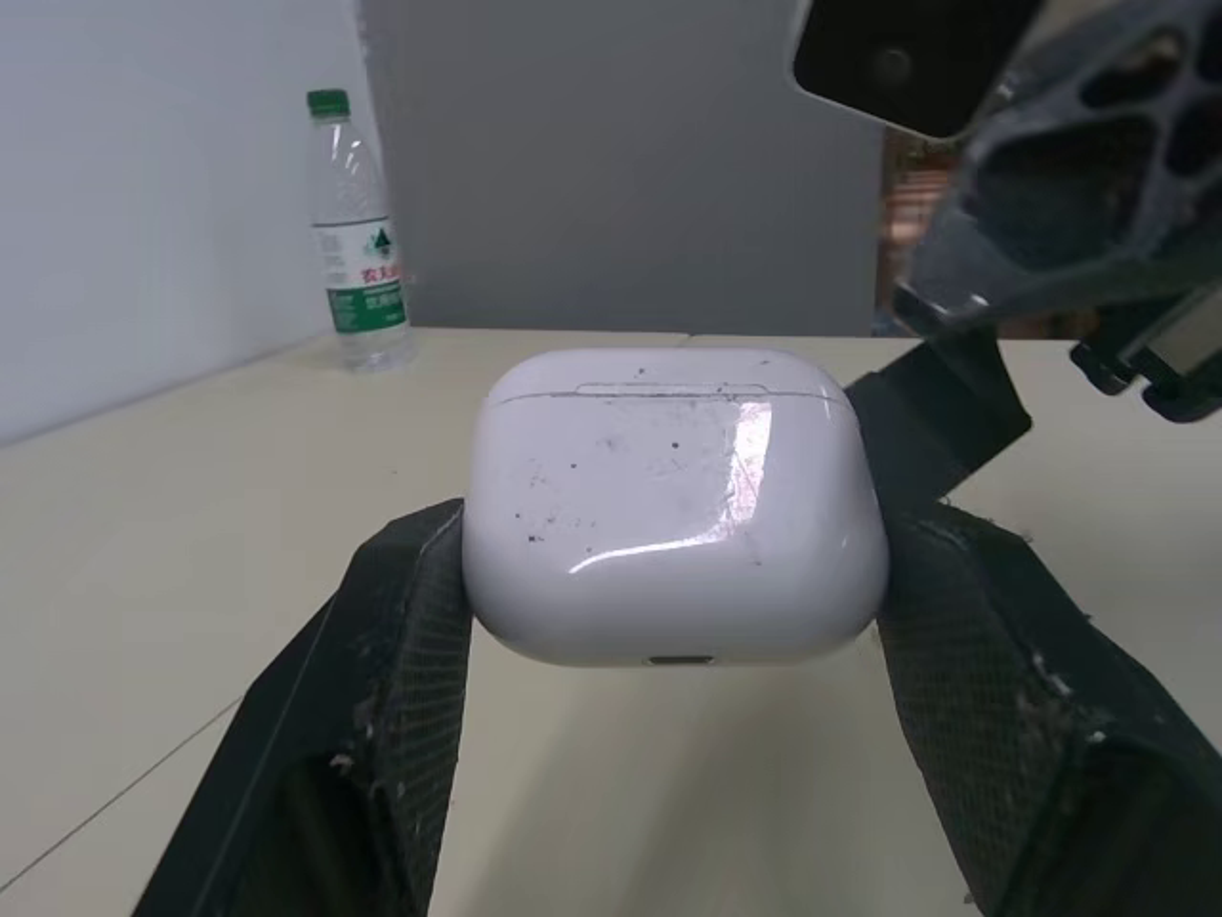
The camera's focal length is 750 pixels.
### I'm wondering whether the white earbud case located at (x=676, y=505) is less wide than 3 centimeters.
No.

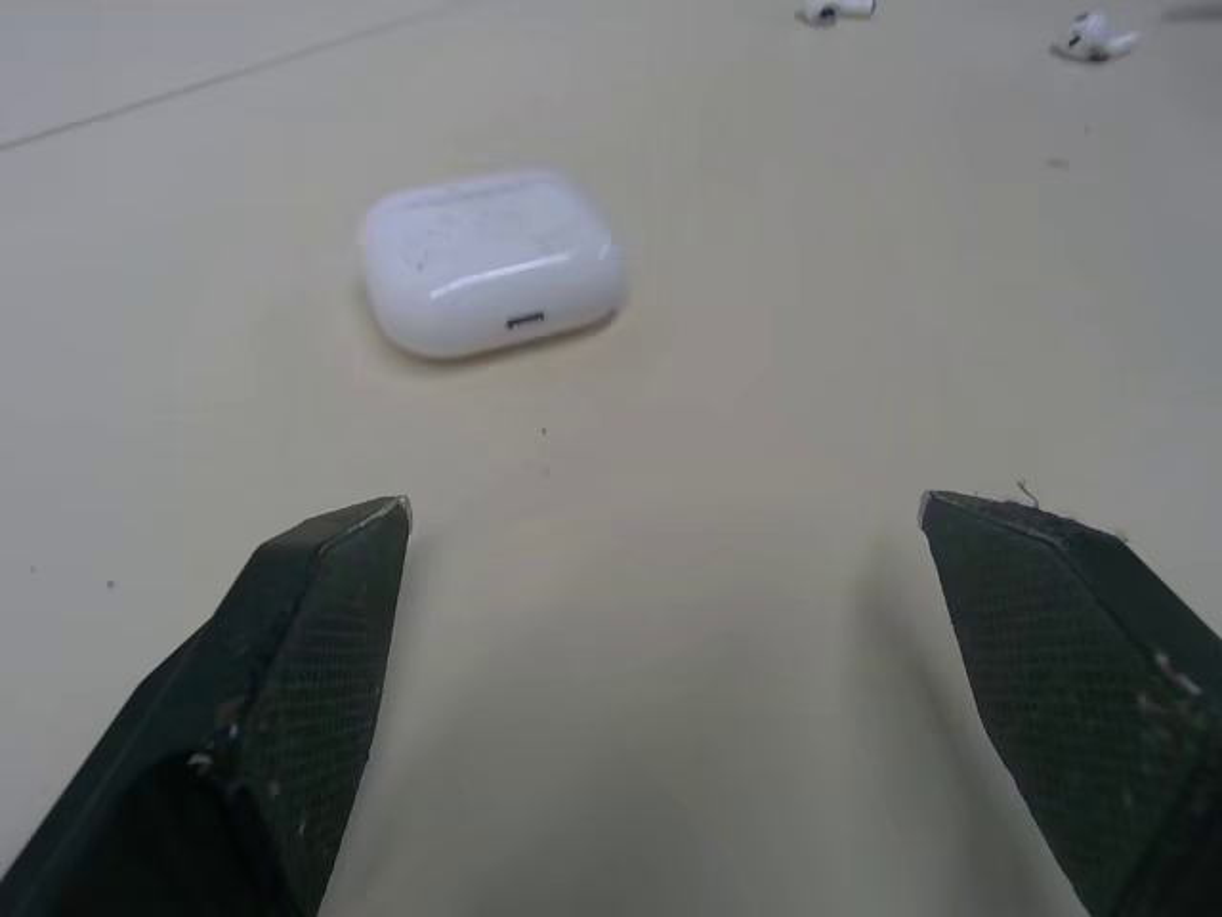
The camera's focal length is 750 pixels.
### I'm wondering whether the case located at (x=495, y=262) is less wide than 10 centimeters.
Yes.

